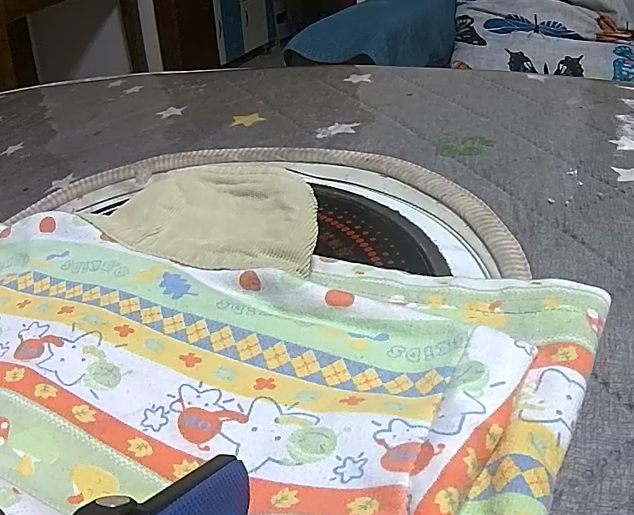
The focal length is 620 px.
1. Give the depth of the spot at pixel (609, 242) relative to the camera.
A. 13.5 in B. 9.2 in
B.
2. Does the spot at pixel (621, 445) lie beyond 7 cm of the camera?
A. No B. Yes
B.
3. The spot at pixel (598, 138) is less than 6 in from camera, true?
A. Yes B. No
B.
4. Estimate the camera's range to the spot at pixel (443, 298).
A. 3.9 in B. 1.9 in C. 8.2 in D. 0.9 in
C.
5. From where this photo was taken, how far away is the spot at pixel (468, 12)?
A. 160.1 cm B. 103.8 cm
A.
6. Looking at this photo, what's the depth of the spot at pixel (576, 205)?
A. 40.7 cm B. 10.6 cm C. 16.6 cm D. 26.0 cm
D.
